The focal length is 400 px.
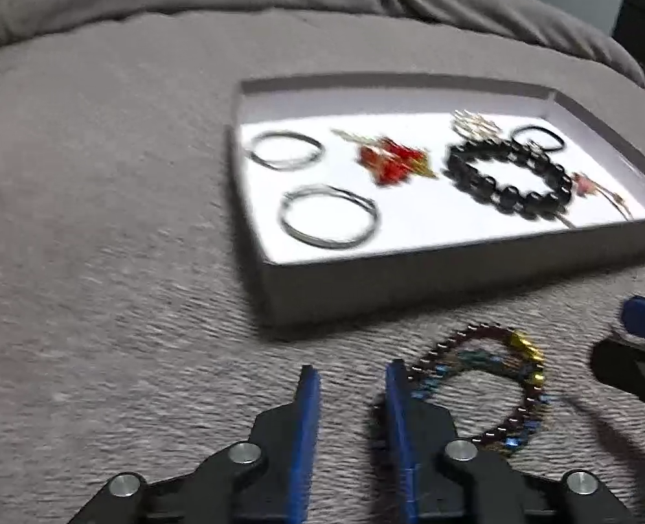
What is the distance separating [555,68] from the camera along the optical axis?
54.1cm

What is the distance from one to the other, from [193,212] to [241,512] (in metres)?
0.163

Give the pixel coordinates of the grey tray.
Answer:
[458, 265]

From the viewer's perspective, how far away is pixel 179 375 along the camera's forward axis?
13.5 centimetres

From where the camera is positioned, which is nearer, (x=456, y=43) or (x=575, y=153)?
(x=575, y=153)

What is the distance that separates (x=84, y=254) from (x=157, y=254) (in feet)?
0.133

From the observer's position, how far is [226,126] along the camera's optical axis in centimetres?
26.8

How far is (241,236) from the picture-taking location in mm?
190

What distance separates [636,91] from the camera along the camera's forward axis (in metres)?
0.598

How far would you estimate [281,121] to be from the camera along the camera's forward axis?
279 millimetres

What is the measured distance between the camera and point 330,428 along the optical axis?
0.404ft

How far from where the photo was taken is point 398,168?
229 millimetres

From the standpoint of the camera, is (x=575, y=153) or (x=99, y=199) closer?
(x=99, y=199)

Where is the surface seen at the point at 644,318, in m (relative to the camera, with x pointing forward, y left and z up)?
(0.131, -0.140, -0.023)

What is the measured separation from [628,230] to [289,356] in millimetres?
181

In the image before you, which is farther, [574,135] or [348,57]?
[348,57]

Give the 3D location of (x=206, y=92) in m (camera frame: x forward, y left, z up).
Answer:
(0.311, 0.101, 0.145)

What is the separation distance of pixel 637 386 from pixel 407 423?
0.085 metres

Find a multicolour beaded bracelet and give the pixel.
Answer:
(487, 387)
